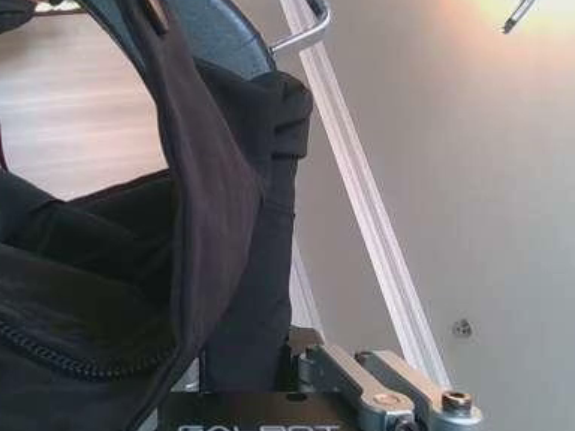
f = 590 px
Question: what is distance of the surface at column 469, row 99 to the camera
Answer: I'd estimate 2.48 meters.

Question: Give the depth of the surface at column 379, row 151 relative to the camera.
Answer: Estimated at 3.19 meters.

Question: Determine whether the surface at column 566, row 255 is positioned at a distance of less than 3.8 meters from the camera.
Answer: yep

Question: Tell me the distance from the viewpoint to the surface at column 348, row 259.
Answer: Around 3.41 meters.

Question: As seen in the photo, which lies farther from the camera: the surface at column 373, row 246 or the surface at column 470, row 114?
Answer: The surface at column 373, row 246 is further.

